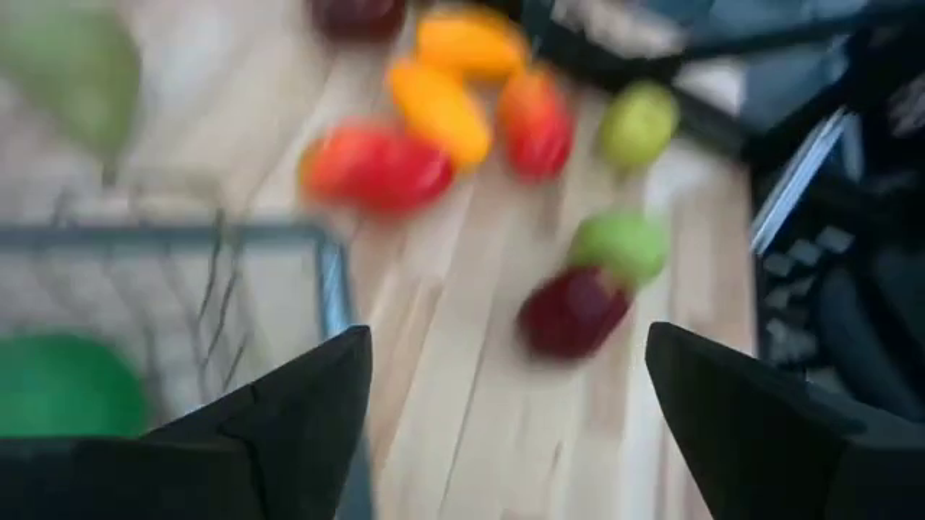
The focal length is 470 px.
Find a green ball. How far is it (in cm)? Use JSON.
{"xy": [622, 243], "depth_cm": 38.1}
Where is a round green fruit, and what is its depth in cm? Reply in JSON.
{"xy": [640, 117], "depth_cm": 45.0}
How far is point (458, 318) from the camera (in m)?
0.364
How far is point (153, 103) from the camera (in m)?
0.350
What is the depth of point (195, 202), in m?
0.330
